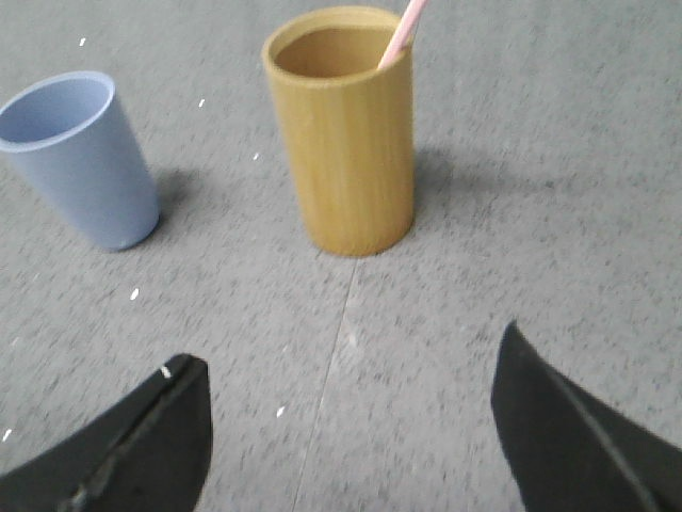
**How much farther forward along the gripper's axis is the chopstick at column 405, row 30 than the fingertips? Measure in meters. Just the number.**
0.180

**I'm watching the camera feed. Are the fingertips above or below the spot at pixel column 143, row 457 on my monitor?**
above

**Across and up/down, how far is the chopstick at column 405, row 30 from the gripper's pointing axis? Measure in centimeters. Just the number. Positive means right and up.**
[+2.9, +7.8]

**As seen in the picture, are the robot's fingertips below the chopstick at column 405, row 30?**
yes

